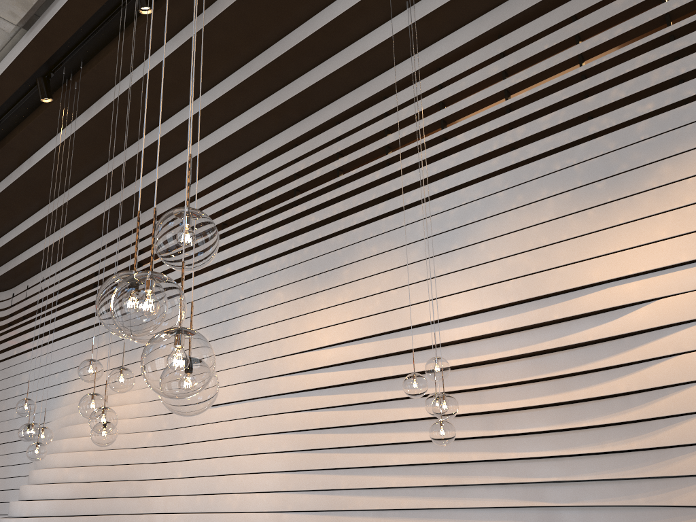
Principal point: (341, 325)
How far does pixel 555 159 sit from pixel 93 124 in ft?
17.1

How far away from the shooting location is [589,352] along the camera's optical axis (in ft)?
13.5

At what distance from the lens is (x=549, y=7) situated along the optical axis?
4.73 m

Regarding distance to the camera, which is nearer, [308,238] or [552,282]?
[552,282]

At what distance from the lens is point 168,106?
6.63 metres

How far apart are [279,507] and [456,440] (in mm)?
1784

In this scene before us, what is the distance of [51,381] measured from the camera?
8845 mm

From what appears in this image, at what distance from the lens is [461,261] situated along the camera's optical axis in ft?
15.4

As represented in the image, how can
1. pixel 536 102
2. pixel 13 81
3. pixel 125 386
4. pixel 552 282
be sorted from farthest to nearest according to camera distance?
pixel 13 81 > pixel 536 102 > pixel 552 282 > pixel 125 386

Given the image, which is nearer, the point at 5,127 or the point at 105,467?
the point at 105,467

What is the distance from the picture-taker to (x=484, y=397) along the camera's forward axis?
469 cm

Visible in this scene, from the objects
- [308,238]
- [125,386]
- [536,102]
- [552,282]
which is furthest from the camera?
[308,238]

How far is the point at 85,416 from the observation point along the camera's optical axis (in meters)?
3.75

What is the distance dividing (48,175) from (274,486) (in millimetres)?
5325

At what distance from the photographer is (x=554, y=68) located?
4.62 metres

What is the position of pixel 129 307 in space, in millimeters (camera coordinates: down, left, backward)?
(-40, 460, -1302)

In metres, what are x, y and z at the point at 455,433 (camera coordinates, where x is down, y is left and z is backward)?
(0.68, -0.72, -3.81)

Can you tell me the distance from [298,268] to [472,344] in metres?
2.03

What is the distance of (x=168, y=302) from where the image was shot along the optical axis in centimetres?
133

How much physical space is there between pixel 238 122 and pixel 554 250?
3.84 meters

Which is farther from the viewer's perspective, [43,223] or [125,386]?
[43,223]

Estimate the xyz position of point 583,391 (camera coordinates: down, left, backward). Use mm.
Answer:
(455, -1688, -4172)

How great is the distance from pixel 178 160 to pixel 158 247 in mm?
6110
